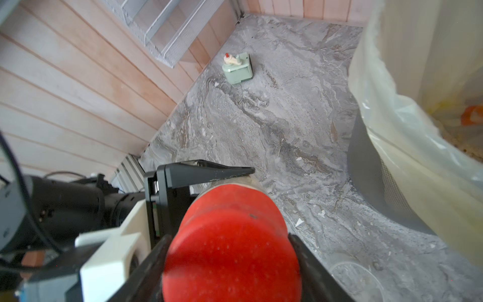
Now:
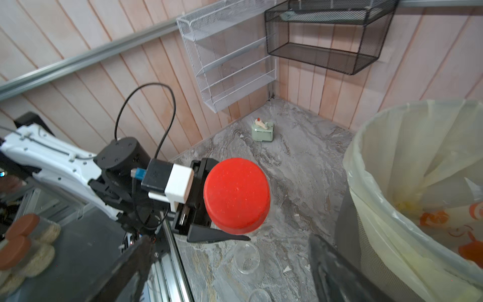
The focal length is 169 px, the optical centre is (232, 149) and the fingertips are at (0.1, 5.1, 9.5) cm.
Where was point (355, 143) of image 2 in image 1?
[368, 44]
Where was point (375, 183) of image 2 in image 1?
[420, 115]
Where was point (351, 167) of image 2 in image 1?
[366, 92]
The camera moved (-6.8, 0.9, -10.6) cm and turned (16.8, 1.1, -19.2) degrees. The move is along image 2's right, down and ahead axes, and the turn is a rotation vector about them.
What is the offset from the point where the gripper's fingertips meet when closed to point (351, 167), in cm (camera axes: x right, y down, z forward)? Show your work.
In image 1: (366, 92)
Lens distortion: small, but non-square pixels can throw off triangulation
Depth ≈ 24.1 cm
Right of the camera = (x - centre x) · depth / focal length = (351 - 232) · 24.1 / 169 = 17.0 cm
Down from the camera = (y - centre y) · depth / focal length = (167 - 149) · 24.1 / 169 = 2.6 cm
From the fingertips = (right, down, depth) - fingertips = (17.0, 2.6, 24.1) - (0.1, 5.1, 9.5) = (16.9, -2.5, 14.6) cm
Between the fingers? no
